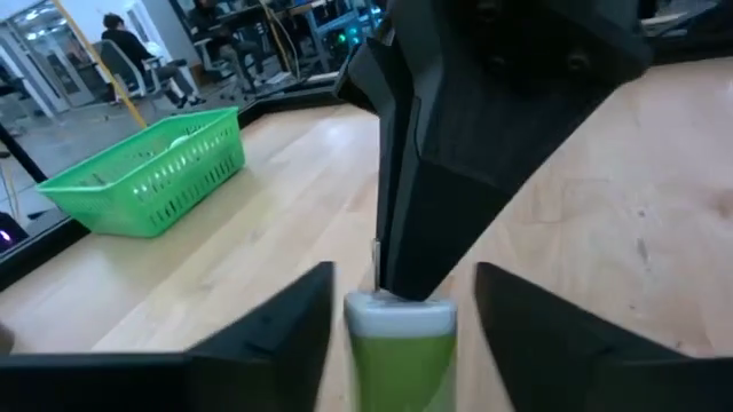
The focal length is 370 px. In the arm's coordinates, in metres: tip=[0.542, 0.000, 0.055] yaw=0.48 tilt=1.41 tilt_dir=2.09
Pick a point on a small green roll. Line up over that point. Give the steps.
Small green roll: at (401, 355)
Where the gripper would land: (403, 274)
Error right in the picture: about -0.004 m
Error up in the picture: about -0.024 m
Picture right, in the arm's axes = (cos(yaw), sin(yaw)) = (cos(0.48), sin(0.48)) = (0.887, 0.462)
Picture up, in the arm's axes = (-sin(yaw), cos(yaw)) = (-0.462, 0.887)
Move = error right * picture right + error up * picture up = -0.004 * (0.887, 0.462) + (-0.024) * (-0.462, 0.887) = (0.008, -0.023) m
Target = tip + move = (0.542, 0.000) + (0.008, -0.023) = (0.550, -0.023) m
Length of the move = sqrt(0.008^2 + (-0.023)^2) = 0.024 m
Lined up before moving (within 0.02 m)? 0.024 >= 0.02, so no
